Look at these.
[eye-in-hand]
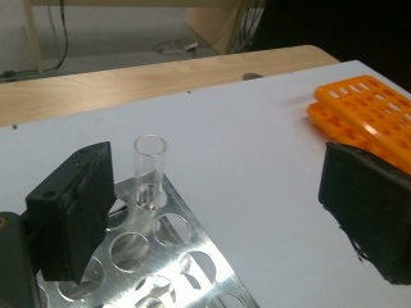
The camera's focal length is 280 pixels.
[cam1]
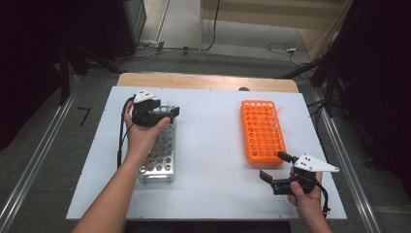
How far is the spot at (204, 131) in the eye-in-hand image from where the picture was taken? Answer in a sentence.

The spot at (204, 131) in the eye-in-hand image appears at a camera distance of 31.3 centimeters.

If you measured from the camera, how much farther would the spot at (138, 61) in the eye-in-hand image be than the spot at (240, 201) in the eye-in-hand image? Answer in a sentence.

Subtracting the depth of the spot at (240, 201) in the eye-in-hand image from that of the spot at (138, 61) in the eye-in-hand image gives 136.5 centimeters.

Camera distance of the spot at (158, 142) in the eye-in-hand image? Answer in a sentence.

The distance between the lens and the spot at (158, 142) in the eye-in-hand image is 12.9 centimeters.

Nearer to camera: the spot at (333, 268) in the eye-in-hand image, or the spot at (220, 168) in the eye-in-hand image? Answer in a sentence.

For the spot at (333, 268) in the eye-in-hand image versus the spot at (220, 168) in the eye-in-hand image, closer to the camera is the spot at (333, 268) in the eye-in-hand image.

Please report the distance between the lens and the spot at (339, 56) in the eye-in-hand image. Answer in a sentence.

The camera sees the spot at (339, 56) in the eye-in-hand image at a depth of 123.2 centimeters.

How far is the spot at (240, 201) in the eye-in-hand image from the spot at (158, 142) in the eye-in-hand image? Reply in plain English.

Straight-line distance, the spot at (240, 201) in the eye-in-hand image to the spot at (158, 142) in the eye-in-hand image: 14.8 centimeters.

